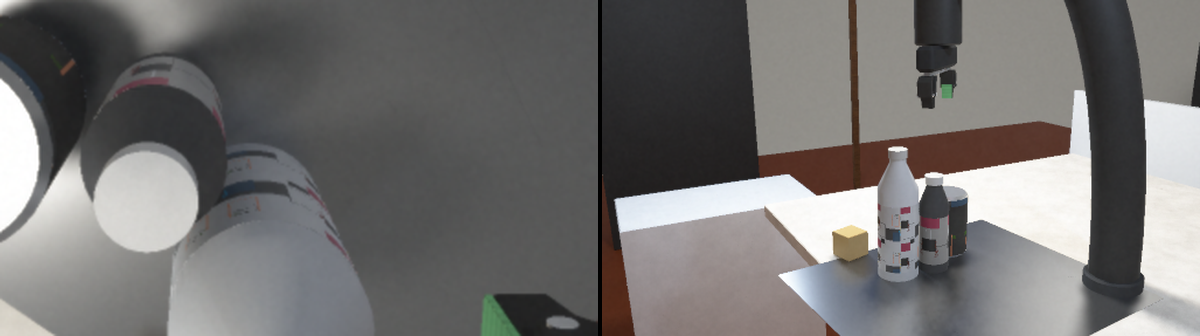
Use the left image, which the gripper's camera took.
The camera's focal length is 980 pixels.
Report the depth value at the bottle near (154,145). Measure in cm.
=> Close to 28.4 cm.
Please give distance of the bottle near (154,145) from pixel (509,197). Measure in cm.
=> roughly 22.3 cm
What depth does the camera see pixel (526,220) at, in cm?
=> Its depth is about 46.1 cm.
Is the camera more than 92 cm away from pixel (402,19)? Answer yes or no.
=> no
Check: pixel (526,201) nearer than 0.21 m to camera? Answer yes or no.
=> no
